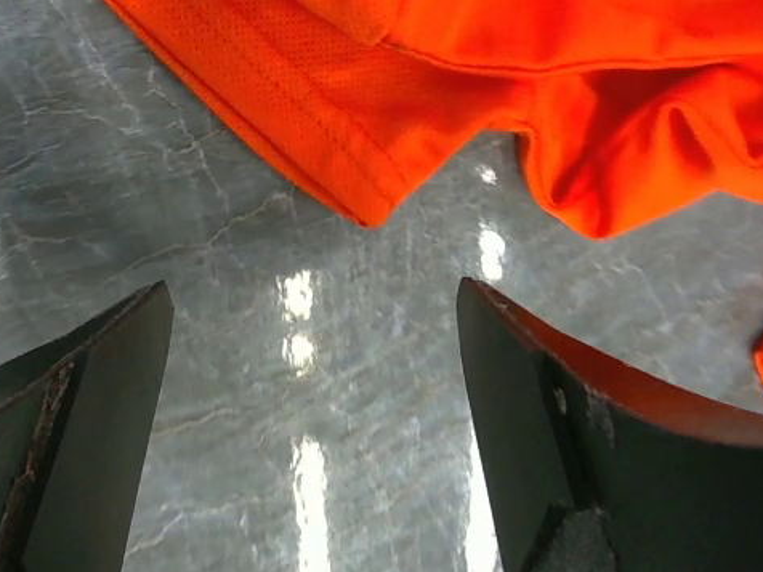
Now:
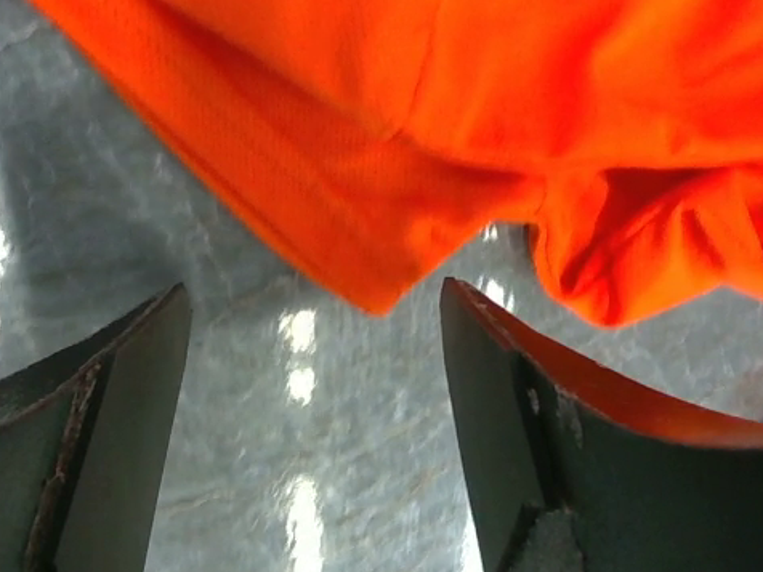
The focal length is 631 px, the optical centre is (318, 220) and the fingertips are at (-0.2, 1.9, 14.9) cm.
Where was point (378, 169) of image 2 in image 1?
[368, 78]
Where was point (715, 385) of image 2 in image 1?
[705, 300]
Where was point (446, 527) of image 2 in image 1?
[446, 443]
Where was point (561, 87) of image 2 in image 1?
out of view
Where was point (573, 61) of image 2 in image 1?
out of view
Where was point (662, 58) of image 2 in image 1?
out of view
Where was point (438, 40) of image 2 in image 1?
out of view
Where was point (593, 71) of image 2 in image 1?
out of view
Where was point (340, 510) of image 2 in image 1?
[343, 425]
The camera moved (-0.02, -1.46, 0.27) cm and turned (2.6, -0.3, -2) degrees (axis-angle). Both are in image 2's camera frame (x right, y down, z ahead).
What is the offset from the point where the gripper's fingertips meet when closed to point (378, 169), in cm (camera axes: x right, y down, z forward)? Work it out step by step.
Same point in image 1: (368, 78)
Lens distortion: small
With the camera's turn undone = (368, 78) rotated by (-2.6, 0.3, 2) degrees = (375, 110)
Disparity in y = 110 − 169 = -59 px
Pixels from centre = 110 − 220 = -110 px
Depth = (focal length × move down − pixels from centre × move ahead) / disparity = (631 × (-1.46) − (-110) × 0.27) / (-59) = (-921.26 − (-29.7)) / (-59) = -891.56 / (-59) = 15.1 cm
Right of the camera = (x − centre x) × depth / focal length = (378 − 318) × 15.1 / 631 = 1.4 cm
Down from the camera = (y − centre y) × depth / focal length = (169 − 220) × 15.1 / 631 = -1.2 cm
From the fingertips = (right, down, depth) − fingertips = (1.4, -1.2, 15.1) − (-0.2, 1.9, 14.9) = (1.6, -3.1, 0.2) cm
Would closing now pinch that exact spot? no
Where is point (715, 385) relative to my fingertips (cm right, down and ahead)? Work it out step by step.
Same point in image 1: (705, 300)
Lens distortion: small
With the camera's turn undone = (705, 300) rotated by (-2.6, 0.3, 2) degrees = (709, 343)
Disparity in y = 343 − 385 = -42 px
Pixels from centre = 343 − 220 = 123 px
Depth = (focal length × move down − pixels from centre × move ahead) / disparity = (631 × (-1.46) − 123 × 0.27) / (-42) = (-921.26 − 33.21) / (-42) = -954.47 / (-42) = 22.7 cm
Right of the camera ≈ 14.5 cm
Down from the camera ≈ 6.0 cm
From the fingertips = (right, down, depth) − fingertips = (14.5, 6.0, 22.7) − (-0.2, 1.9, 14.9) = (14.7, 4.1, 7.8) cm
Would closing now pinch that exact spot? no
